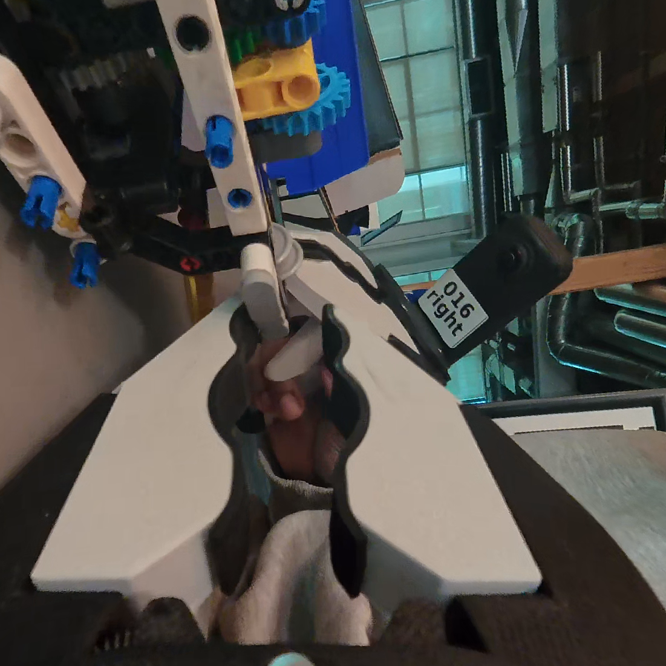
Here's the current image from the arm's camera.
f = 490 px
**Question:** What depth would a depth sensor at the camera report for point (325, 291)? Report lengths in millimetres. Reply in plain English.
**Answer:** Roughly 180 millimeters from the viewpoint.

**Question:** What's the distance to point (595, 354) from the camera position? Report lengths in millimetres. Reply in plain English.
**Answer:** About 3769 millimeters.

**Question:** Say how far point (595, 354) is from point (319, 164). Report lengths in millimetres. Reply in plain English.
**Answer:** About 3862 millimeters, straight-line.

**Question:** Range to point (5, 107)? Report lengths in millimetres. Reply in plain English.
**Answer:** That's 75 millimeters.

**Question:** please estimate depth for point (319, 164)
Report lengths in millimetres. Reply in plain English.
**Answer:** It's 441 millimeters away.

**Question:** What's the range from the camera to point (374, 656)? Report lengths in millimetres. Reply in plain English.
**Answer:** 52 millimeters, roughly.

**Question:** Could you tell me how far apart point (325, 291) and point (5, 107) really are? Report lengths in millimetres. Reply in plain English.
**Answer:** Roughly 117 millimeters.

